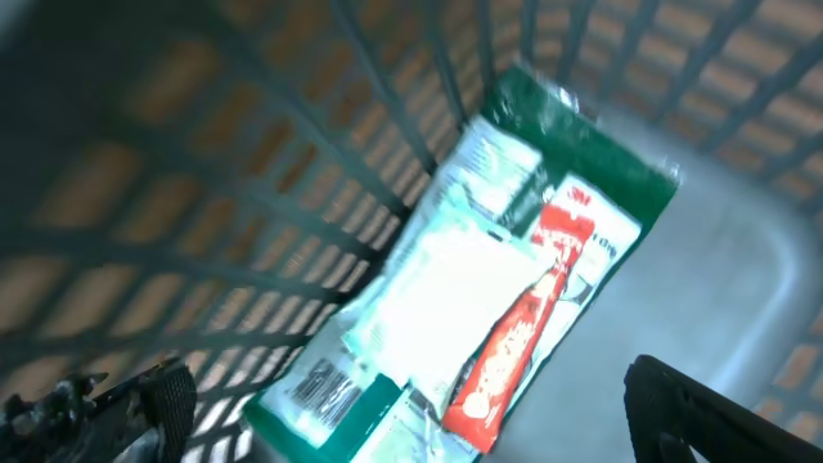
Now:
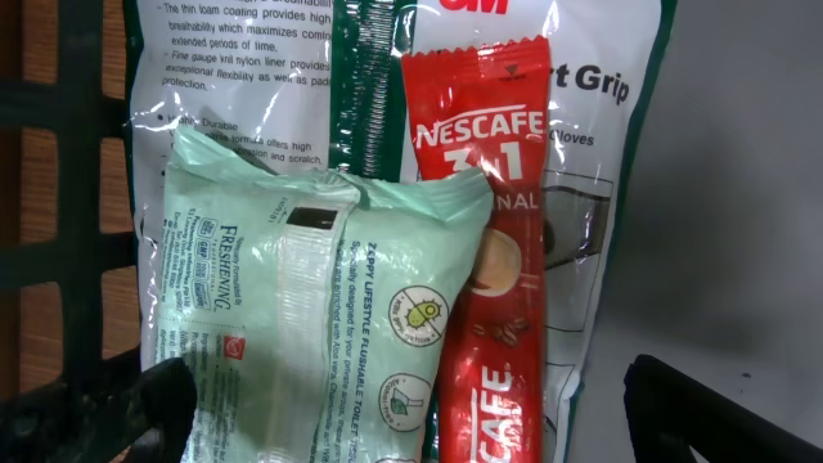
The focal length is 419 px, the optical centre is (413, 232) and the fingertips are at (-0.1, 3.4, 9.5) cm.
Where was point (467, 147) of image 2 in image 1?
[553, 242]
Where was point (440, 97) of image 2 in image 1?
[551, 222]
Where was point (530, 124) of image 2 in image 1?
[577, 245]
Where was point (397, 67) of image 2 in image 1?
[542, 206]
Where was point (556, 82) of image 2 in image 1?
[592, 238]
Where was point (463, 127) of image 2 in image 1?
[555, 236]
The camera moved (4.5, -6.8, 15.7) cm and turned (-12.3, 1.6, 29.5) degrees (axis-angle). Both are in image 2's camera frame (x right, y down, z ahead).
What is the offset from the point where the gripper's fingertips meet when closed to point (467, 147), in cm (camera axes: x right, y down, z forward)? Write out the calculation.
In image 1: (553, 242)
Lens distortion: small
Corrected for the turn = (553, 242) rotated by (12.3, -1.6, -29.5) degrees = (509, 85)
Shift in y = 85 - 147 = -62 px
Pixels from centre = 85 - 232 = -147 px
Depth = (focal length * move down - pixels from centre * move ahead) / shift = (419 * (-6.8) - (-147) * 15.7) / (-62) = (-2849.2 - (-2307.9)) / (-62) = -541.3 / (-62) = 8.7 cm
Right of the camera = (x - centre x) * depth / focal length = (467 - 413) * 8.7 / 419 = 1.1 cm
Down from the camera = (y - centre y) * depth / focal length = (147 - 232) * 8.7 / 419 = -1.8 cm
Offset = (right, down, depth) - fingertips = (1.1, -1.8, 8.7) - (-0.1, 3.4, 9.5) = (1.2, -5.2, -0.8) cm
Would the fingertips close on that exact spot? no
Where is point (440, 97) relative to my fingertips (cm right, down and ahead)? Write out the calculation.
In image 1: (551, 222)
Lens distortion: small
Corrected for the turn = (551, 222) rotated by (12.3, -1.6, -29.5) degrees = (498, 67)
Shift in x = 498 - 440 = 58 px
Pixels from centre = 498 - 413 = 85 px
Depth = (focal length * move right - pixels from centre * move ahead) / shift = (419 * 4.5 - 85 * 15.7) / 58 = (1885.5 - 1334.5) / 58 = 551 / 58 = 9.5 cm
Right of the camera = (x - centre x) * depth / focal length = (440 - 413) * 9.5 / 419 = 0.6 cm
Down from the camera = (y - centre y) * depth / focal length = (97 - 232) * 9.5 / 419 = -3.1 cm
Offset = (right, down, depth) - fingertips = (0.6, -3.1, 9.5) - (-0.1, 3.4, 9.5) = (0.7, -6.5, 0.0) cm
Would the fingertips close on that exact spot? no
